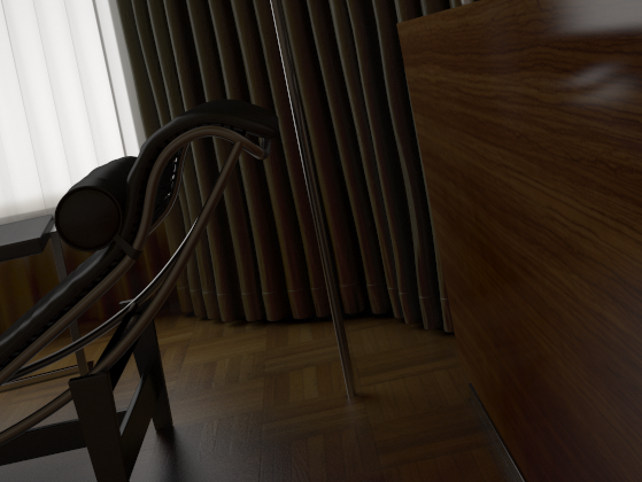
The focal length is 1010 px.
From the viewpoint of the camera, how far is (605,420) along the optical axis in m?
1.13

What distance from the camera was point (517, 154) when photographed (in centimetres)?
128

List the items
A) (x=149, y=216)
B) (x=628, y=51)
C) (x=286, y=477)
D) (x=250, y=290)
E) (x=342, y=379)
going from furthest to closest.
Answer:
(x=250, y=290)
(x=342, y=379)
(x=286, y=477)
(x=149, y=216)
(x=628, y=51)

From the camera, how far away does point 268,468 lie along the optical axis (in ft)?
7.53

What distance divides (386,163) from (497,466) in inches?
45.0

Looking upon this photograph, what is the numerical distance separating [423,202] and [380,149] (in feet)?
0.68

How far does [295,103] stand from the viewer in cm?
248

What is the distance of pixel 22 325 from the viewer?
205cm

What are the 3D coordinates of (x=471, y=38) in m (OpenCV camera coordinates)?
(0.21, -0.29, 1.42)

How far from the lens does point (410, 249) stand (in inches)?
120

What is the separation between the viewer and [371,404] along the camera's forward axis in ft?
8.34

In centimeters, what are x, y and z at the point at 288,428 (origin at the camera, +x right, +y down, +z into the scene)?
(-7, 44, 250)

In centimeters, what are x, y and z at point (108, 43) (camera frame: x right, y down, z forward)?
(-78, -72, 369)

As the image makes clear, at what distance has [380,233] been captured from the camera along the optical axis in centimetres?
310

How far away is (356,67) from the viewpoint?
300cm

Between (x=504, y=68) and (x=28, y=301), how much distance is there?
294cm

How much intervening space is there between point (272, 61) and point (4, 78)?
1152 mm

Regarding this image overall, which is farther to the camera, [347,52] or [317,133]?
[317,133]

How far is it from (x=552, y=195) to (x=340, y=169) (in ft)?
6.89

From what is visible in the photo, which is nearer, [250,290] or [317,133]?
[317,133]

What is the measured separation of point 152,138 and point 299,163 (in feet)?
4.25

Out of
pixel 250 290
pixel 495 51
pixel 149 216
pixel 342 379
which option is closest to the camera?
pixel 495 51

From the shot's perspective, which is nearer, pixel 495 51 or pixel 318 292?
pixel 495 51
